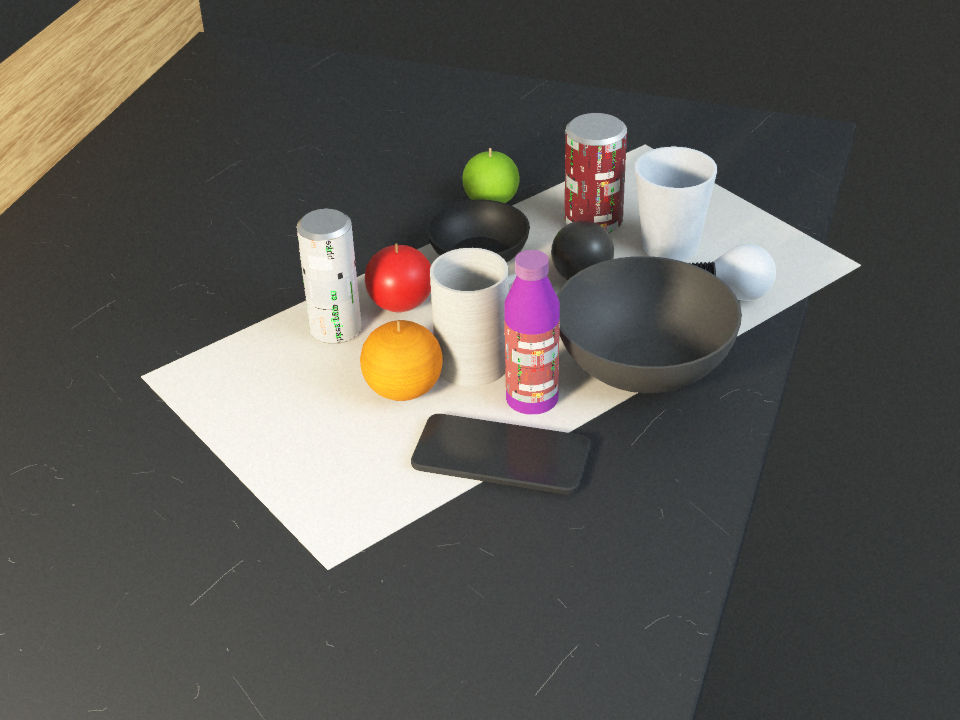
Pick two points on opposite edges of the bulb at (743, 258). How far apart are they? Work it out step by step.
Physical size ≈ 4.9 cm
Opposite edges: (725, 283), (754, 245)
Size in the image = sqrt((754 - 725)^2 + (283 - 245)^2) = 48 px
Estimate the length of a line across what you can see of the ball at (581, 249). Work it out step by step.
Physical size ≈ 5.0 cm
Opposite edges: (569, 223), (589, 266)
Size in the image = sqrt((589 - 569)^2 + (266 - 223)^2) = 47 px
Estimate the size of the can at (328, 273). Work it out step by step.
Physical size ≈ 13.9 cm
Opposite edges: (322, 209), (335, 343)
Size in the image = sqrt((335 - 322)^2 + (343 - 209)^2) = 135 px
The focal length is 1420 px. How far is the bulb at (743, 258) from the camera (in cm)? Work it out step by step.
Distance = focal length * physical size / size in the image = 1420 * 4.9 / 48 = 145.0 cm
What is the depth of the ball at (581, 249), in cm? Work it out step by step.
Distance = focal length * physical size / size in the image = 1420 * 5.0 / 47 = 151.1 cm
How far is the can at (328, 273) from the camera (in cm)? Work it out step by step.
Distance = focal length * physical size / size in the image = 1420 * 13.9 / 135 = 146.2 cm
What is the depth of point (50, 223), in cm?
162.9
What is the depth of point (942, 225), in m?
2.84
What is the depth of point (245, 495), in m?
1.27
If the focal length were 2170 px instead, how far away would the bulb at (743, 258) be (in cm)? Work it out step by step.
Distance = focal length * physical size / size in the image = 2170 * 4.9 / 48 = 221.5 cm
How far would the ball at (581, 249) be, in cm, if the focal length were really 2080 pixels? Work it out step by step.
Distance = focal length * physical size / size in the image = 2080 * 5.0 / 47 = 221.3 cm
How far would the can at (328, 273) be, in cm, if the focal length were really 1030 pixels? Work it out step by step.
Distance = focal length * physical size / size in the image = 1030 * 13.9 / 135 = 106.1 cm
